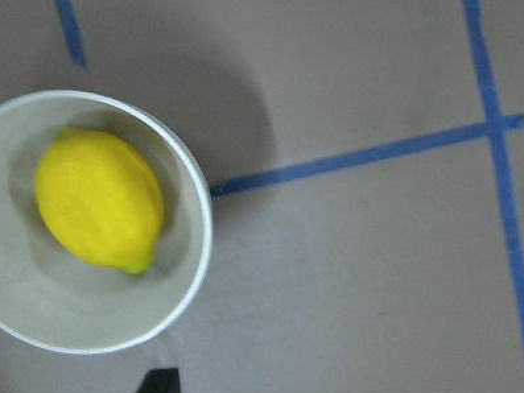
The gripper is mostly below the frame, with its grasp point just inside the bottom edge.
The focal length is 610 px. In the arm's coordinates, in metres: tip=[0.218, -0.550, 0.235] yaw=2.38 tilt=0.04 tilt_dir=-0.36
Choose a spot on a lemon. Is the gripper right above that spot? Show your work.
Lemon: at (97, 190)
Going straight down, the gripper lands at: (352, 200)
Gap right in the picture ≈ -0.142 m
Gap up in the picture ≈ 0.019 m
Picture right, in the arm's axes = (cos(yaw), sin(yaw)) = (cos(2.38), sin(2.38)) = (-0.724, 0.690)
Picture up, in the arm's axes = (-sin(yaw), cos(yaw)) = (-0.690, -0.724)
Move = gap right × picture right + gap up × picture up = -0.142 × (-0.724, 0.690) + 0.019 × (-0.690, -0.724) = (0.090, -0.112) m
Goal = tip + move = (0.218, -0.550) + (0.090, -0.112) = (0.308, -0.662) m
Distance to move = √(0.090² + (-0.112)²) = 0.144 m
Lined up (within 0.02 m)? 0.144 ≥ 0.02, so no
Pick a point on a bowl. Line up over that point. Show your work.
Bowl: at (61, 303)
Going straight down, the gripper lands at: (352, 200)
Gap right in the picture ≈ -0.179 m
Gap up in the picture ≈ -0.056 m
Picture right, in the arm's axes = (cos(yaw), sin(yaw)) = (cos(2.38), sin(2.38)) = (-0.724, 0.690)
Picture up, in the arm's axes = (-sin(yaw), cos(yaw)) = (-0.690, -0.724)
Move = gap right × picture right + gap up × picture up = -0.179 × (-0.724, 0.690) + (-0.056) × (-0.690, -0.724) = (0.168, -0.083) m
Goal = tip + move = (0.218, -0.550) + (0.168, -0.083) = (0.386, -0.633) m
Distance to move = √(0.168² + (-0.083)²) = 0.187 m
Lined up before the move (within 0.02 m)? 0.187 ≥ 0.02, so no
